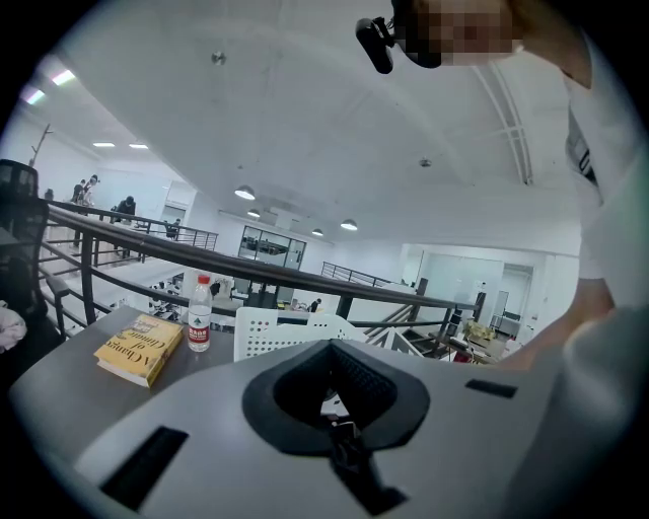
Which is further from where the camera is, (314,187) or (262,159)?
(314,187)

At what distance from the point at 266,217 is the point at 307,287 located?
252.18 inches

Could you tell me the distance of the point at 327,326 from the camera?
380mm

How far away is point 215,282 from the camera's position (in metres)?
6.381

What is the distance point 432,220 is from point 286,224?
199.53 inches

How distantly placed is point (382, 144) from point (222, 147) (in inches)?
145.64

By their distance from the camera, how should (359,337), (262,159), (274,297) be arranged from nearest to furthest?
(359,337) → (262,159) → (274,297)

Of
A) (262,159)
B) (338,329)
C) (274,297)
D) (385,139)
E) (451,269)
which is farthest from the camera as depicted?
(274,297)

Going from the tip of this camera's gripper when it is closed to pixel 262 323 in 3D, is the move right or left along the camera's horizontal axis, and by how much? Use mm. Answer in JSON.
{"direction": "left", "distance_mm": 145}

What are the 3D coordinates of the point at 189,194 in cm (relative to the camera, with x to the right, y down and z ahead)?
(-414.1, -205.2, 347.5)

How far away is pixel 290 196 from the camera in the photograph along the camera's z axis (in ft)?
16.285

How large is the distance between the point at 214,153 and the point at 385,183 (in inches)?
170.70

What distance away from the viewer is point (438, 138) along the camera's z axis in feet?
5.652

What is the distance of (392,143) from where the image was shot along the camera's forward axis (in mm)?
2191

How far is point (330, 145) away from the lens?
2647 mm

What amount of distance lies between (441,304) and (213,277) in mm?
8453

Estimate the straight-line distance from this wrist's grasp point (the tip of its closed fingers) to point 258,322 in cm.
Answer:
25.3

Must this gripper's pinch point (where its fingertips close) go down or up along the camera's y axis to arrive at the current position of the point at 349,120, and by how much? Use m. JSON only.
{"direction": "up", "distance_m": 2.433}

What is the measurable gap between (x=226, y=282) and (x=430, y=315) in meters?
8.301

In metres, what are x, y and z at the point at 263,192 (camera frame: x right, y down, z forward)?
(-2.262, -2.518, 5.003)

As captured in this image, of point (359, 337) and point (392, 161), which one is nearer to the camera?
point (359, 337)

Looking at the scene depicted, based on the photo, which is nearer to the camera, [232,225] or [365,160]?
[365,160]

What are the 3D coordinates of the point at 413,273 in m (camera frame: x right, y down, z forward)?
(2.978, 0.397, 4.777)

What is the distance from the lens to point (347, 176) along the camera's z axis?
343.7 cm

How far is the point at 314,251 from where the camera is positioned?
7.399 meters

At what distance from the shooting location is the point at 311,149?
2858mm

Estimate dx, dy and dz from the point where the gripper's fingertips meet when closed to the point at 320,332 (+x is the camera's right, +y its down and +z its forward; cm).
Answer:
(-2.1, 13.2, 26.4)
